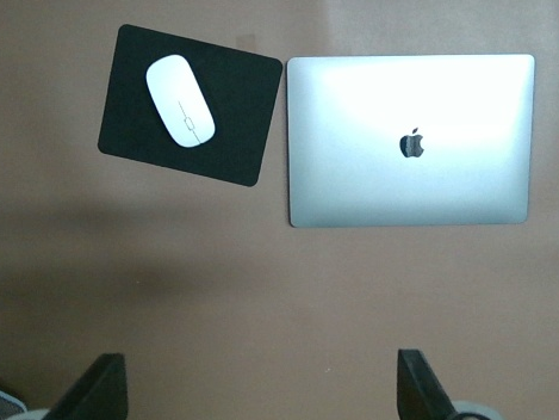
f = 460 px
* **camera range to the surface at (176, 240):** 60.9 centimeters
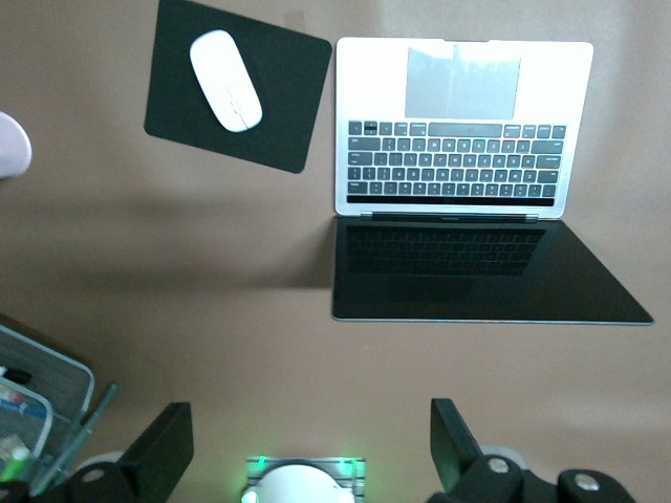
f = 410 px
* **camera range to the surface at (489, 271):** 43.8 centimeters
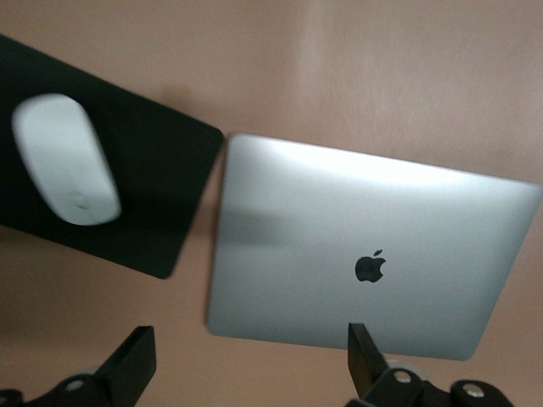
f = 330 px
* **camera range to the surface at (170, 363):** 36.5 centimeters
